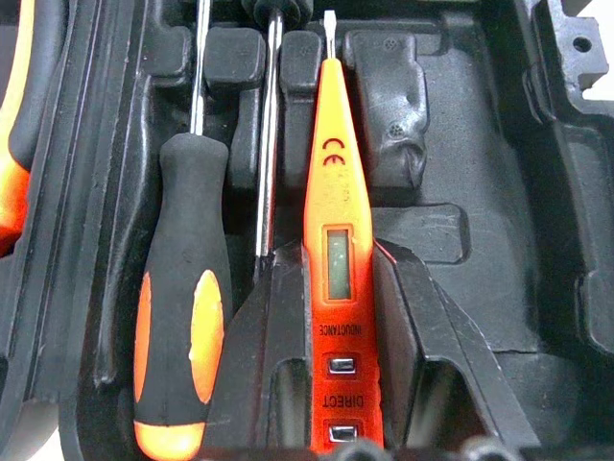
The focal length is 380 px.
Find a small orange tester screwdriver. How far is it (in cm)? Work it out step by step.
Position in the image: (337, 181)
Opposite edges: (303, 233), (371, 230)
Apparent size = sqrt((371 - 303)**2 + (233 - 230)**2) = 68 px
True size ~ 1.6 cm
Distance from the camera = focal length * true size / apparent size = 380 * 1.6 / 68 = 8.9 cm
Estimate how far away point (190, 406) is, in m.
0.078
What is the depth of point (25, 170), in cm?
9.5
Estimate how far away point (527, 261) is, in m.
0.108
